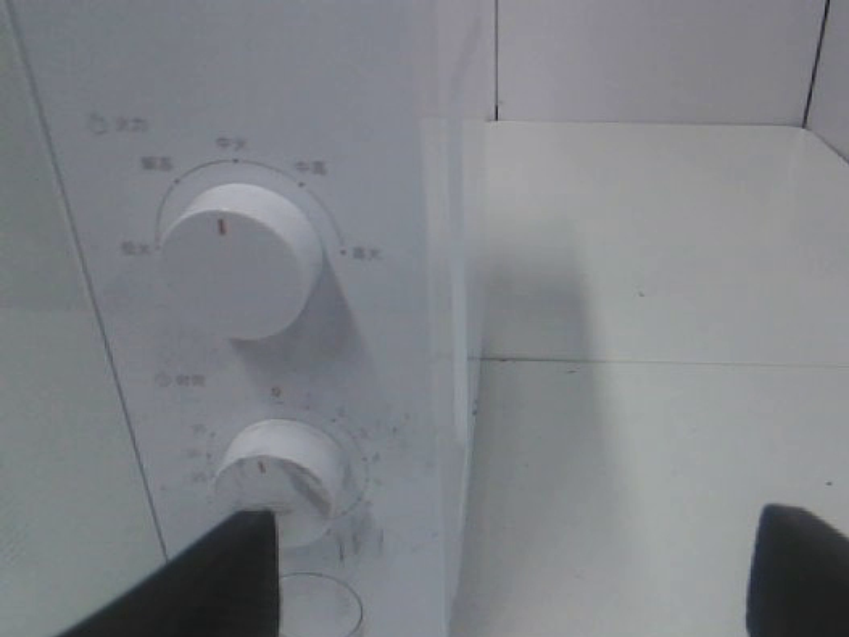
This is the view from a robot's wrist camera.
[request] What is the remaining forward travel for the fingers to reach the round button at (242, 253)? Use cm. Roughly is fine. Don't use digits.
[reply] Ten centimetres.
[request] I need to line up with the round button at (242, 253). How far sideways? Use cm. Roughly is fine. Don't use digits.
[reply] Seven centimetres to the left.
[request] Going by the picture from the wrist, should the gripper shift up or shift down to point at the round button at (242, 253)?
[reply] Up.
